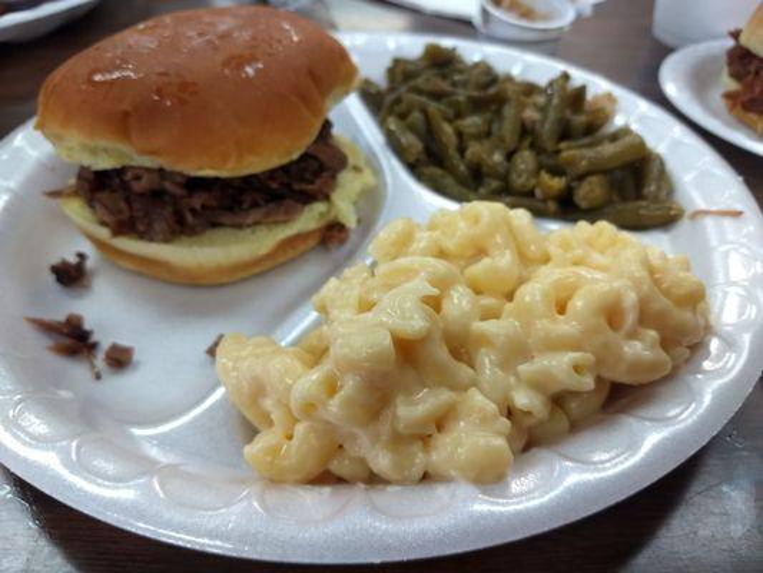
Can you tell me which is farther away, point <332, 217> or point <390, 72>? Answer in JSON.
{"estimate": "point <390, 72>"}
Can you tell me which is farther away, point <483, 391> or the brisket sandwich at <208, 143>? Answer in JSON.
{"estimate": "brisket sandwich at <208, 143>"}
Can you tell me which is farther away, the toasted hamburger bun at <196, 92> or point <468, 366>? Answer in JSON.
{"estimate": "toasted hamburger bun at <196, 92>"}
